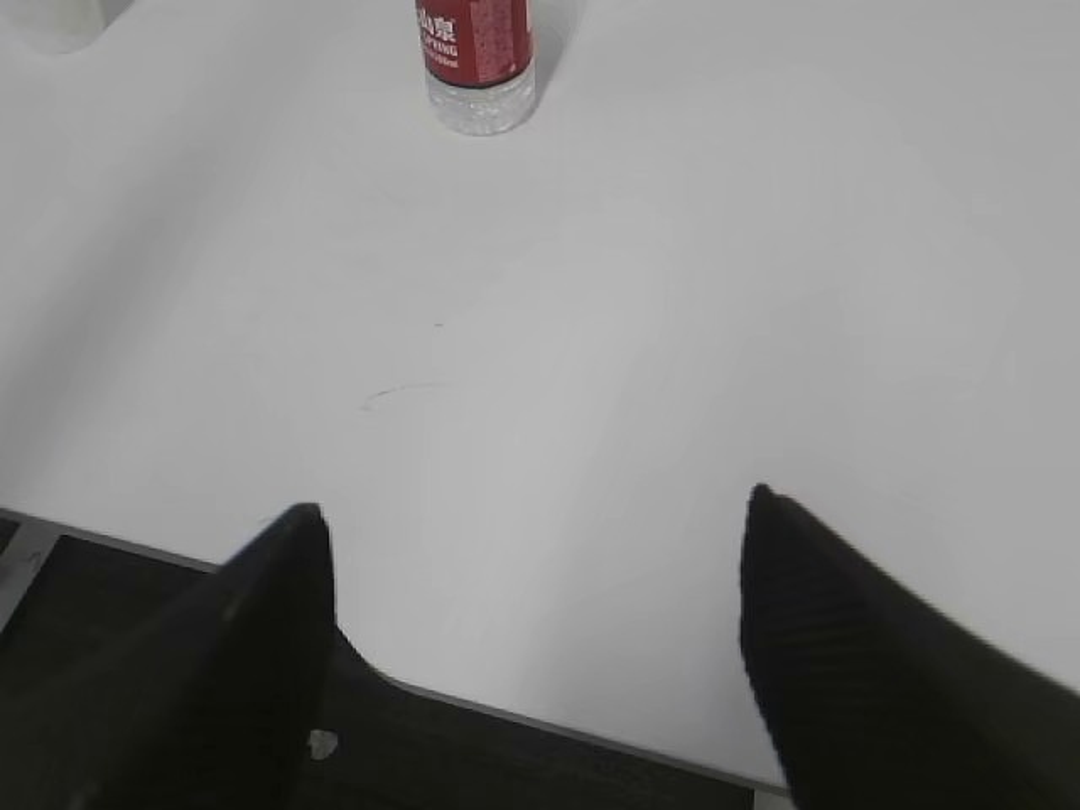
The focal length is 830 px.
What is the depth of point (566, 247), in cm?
43.1
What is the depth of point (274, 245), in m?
0.440
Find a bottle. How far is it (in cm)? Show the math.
Position in the image: (478, 41)
Edges: (427, 69), (532, 62)
Apparent size = sqrt((532 - 427)^2 + (69 - 62)^2) = 105 px
True size: about 5.7 cm
Distance from the camera = focal length * true size / apparent size = 830 * 5.7 / 105 = 45.1 cm
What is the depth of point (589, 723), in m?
0.303
